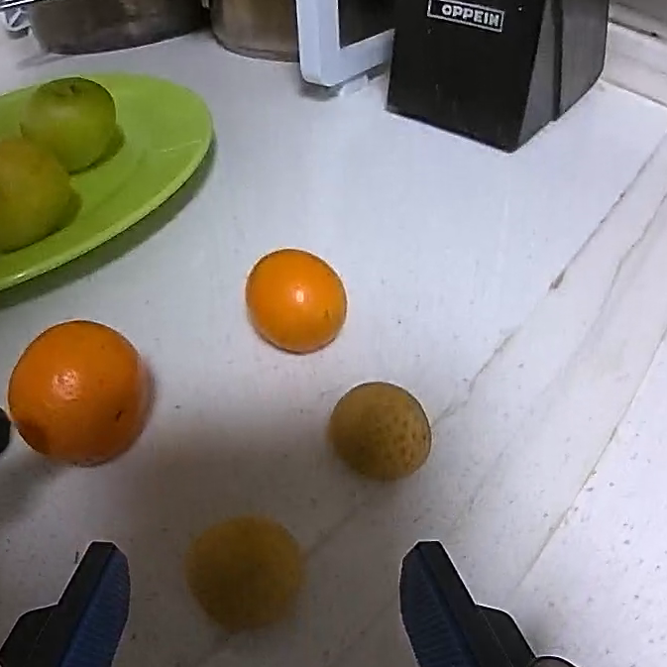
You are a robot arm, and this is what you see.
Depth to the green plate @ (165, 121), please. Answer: 30.1cm.
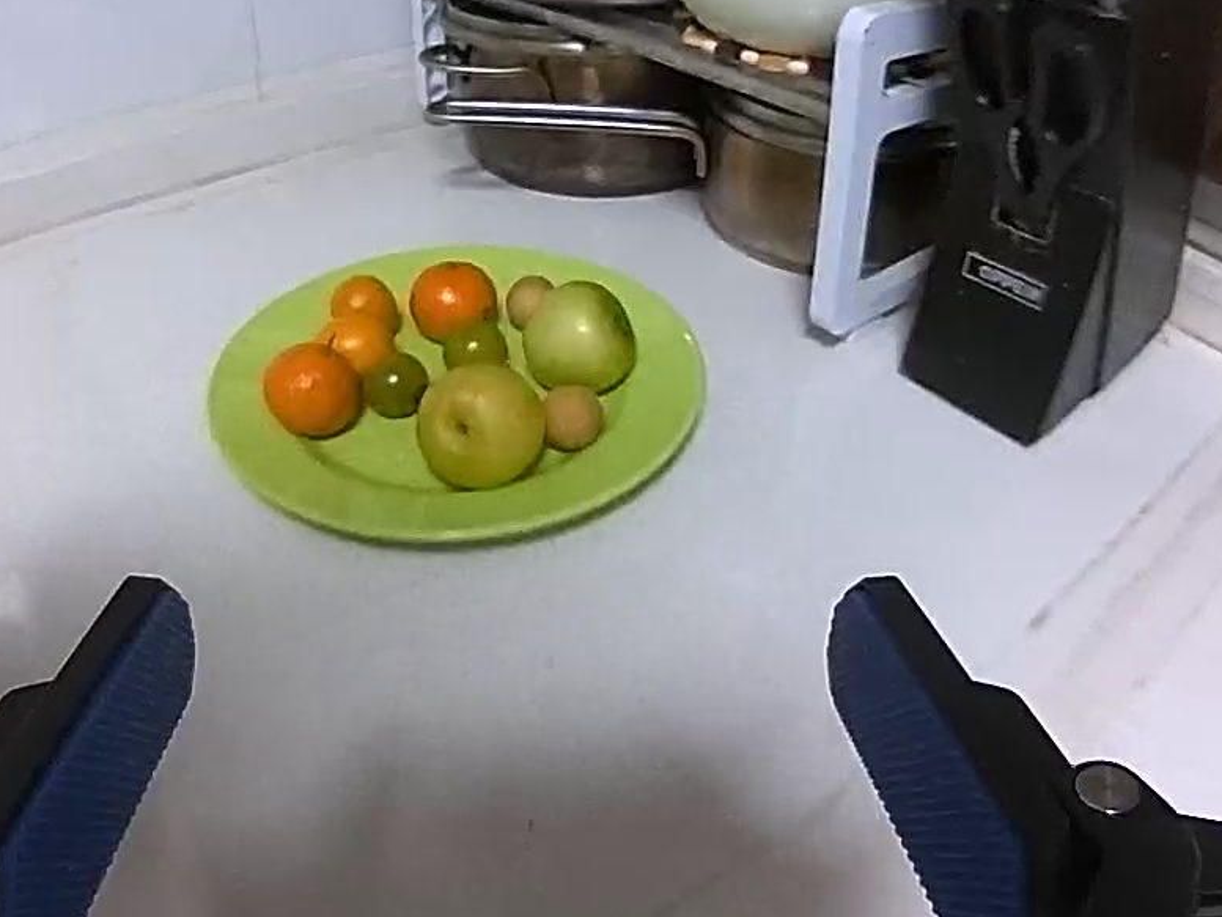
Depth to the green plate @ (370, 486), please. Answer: 37.6cm.
